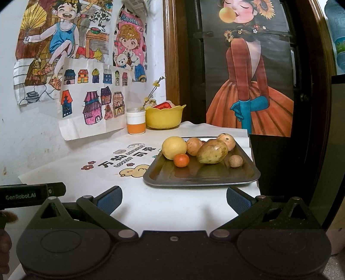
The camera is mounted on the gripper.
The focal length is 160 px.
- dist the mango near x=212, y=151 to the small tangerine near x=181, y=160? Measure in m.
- 0.065 m
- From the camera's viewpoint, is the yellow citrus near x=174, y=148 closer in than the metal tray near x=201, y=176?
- no
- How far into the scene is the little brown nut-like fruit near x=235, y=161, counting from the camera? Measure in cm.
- 30.3 cm
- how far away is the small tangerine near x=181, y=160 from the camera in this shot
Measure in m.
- 0.329 m
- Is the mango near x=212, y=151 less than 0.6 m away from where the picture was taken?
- yes
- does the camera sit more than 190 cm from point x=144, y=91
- no
